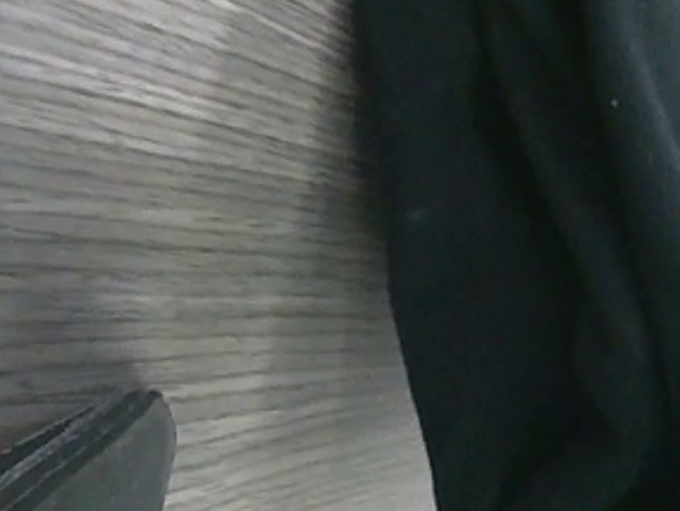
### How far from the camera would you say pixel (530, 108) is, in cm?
approximately 15.9 cm

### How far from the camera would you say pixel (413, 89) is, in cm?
approximately 17.0 cm

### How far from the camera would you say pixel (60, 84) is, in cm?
approximately 13.1 cm

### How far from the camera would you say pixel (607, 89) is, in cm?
approximately 15.2 cm

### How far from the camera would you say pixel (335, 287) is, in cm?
approximately 19.4 cm

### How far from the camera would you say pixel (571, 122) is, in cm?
approximately 15.8 cm

